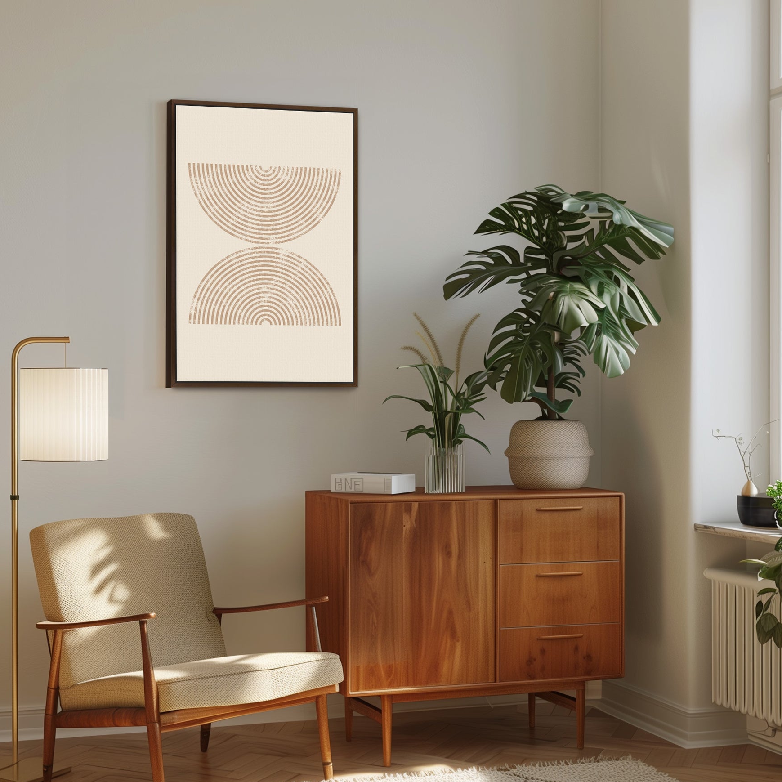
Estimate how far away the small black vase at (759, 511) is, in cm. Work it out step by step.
Edge pixels: (737, 510), (775, 510)
Real size ≈ 13.4 cm
Size in the image = 775 - 737 = 38 px
Focal length ≈ 960 px
Depth = focal length × real size / size in the image = 960 × 13.4 / 38 = 338.5 cm
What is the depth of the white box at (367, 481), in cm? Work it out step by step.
Edge pixels: (330, 481), (415, 484)
Real size ≈ 31.0 cm
Size in the image = √((415 - 330)² + (484 - 481)²) = 85 px
Depth = focal length × real size / size in the image = 960 × 31.0 / 85 = 350.1 cm
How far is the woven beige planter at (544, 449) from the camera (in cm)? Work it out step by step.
Edge pixels: (504, 452), (593, 452)
Real size ≈ 34.2 cm
Size in the image = 593 - 504 = 89 px
Depth = focal length × real size / size in the image = 960 × 34.2 / 89 = 368.9 cm
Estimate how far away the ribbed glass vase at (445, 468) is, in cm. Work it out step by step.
Edge pixels: (445, 447), (445, 493)
Real size ≈ 17.0 cm
Size in the image = 493 - 447 = 46 px
Depth = focal length × real size / size in the image = 960 × 17.0 / 46 = 354.8 cm
